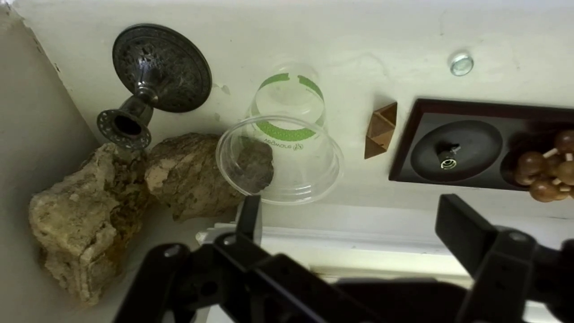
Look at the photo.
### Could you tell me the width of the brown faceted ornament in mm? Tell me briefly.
The estimated width of the brown faceted ornament is 24 mm.

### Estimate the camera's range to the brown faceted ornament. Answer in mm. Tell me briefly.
The z-distance from the camera to the brown faceted ornament is 324 mm.

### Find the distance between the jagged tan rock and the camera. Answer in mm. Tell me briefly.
Relative to the camera, the jagged tan rock sits at a depth of 311 mm.

